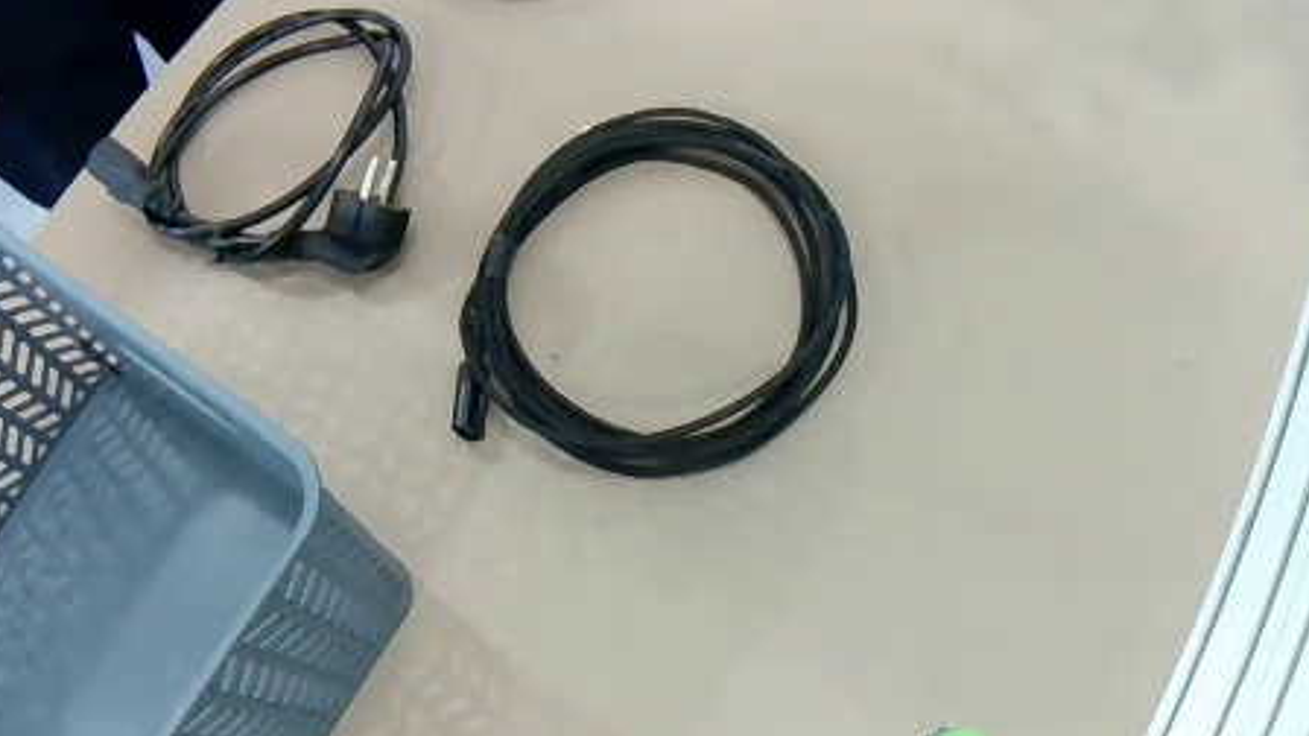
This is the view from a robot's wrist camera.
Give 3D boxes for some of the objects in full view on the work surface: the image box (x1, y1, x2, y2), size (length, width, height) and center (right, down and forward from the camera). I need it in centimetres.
- black power cord: [453, 108, 856, 479], [17.4, 15.9, 1.8], [0.6, -3.5, 45.1] cm
- black power cord: [88, 9, 412, 275], [18.3, 15.5, 3.1], [-17.5, -12.4, 49.8] cm

